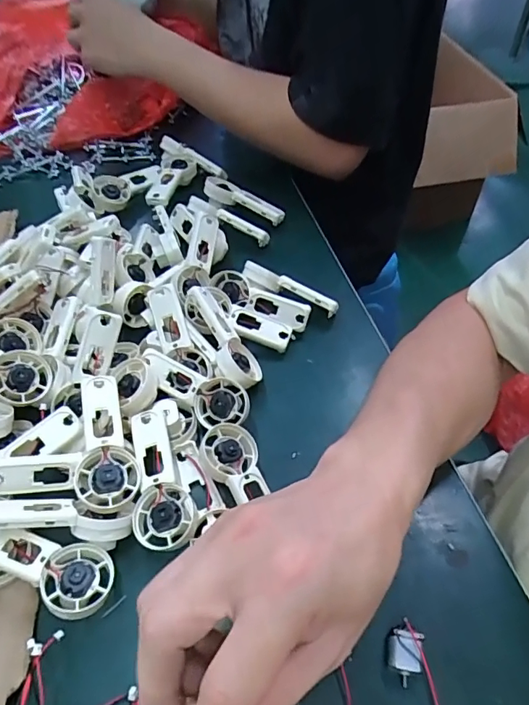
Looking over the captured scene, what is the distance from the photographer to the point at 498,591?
30.9cm

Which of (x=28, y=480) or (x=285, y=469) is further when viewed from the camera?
(x=285, y=469)

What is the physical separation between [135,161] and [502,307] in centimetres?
46.6

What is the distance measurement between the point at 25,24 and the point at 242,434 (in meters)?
0.722

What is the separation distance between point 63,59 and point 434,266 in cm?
134.3

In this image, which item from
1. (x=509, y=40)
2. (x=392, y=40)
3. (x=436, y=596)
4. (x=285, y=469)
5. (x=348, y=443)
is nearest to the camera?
(x=348, y=443)

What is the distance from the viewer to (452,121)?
123.3 centimetres

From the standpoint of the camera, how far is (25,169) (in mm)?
581

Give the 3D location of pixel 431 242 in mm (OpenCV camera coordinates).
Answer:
(560, -368, 1638)

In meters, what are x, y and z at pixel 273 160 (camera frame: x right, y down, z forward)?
(0.011, -0.223, 0.566)

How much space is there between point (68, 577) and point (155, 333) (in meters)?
0.190

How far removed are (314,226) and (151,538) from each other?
0.360 metres

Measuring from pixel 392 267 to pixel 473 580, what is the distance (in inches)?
26.88

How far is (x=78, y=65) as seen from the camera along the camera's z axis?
676 mm

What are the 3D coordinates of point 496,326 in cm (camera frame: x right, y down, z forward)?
(16.6, -1.9, 34.9)

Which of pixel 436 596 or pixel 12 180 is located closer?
pixel 436 596

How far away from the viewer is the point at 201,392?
1.215ft

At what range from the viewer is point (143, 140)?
2.026ft

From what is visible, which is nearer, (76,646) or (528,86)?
(76,646)

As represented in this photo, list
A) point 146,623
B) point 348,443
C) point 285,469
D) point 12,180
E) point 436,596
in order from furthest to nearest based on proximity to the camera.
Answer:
point 12,180 → point 285,469 → point 436,596 → point 348,443 → point 146,623

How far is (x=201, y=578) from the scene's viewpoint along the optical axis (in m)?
0.184

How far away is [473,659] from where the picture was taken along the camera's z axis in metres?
0.284

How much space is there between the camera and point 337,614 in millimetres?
186
